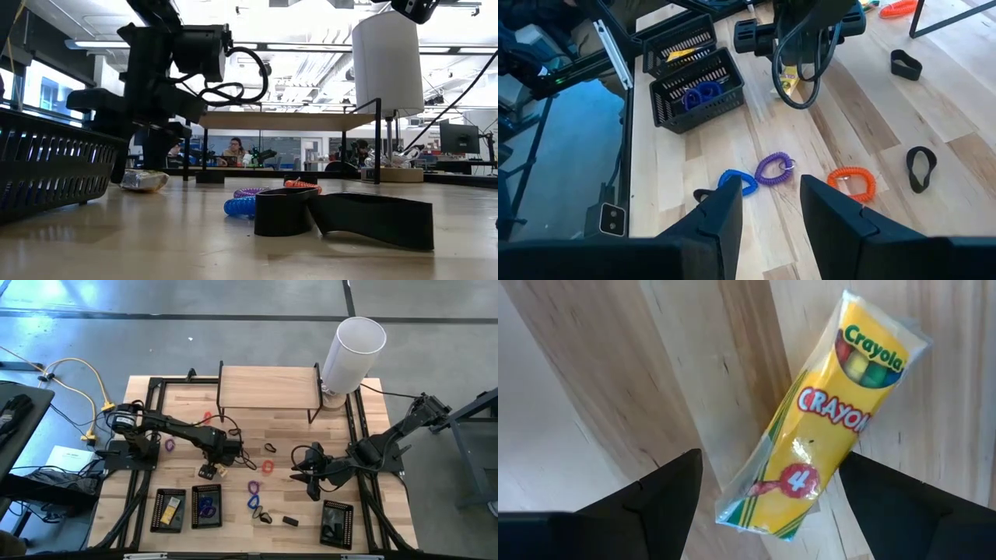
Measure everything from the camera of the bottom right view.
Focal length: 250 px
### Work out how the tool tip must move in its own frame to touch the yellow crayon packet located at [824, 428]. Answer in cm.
1.6 right, 2.5 up, 1.8 back

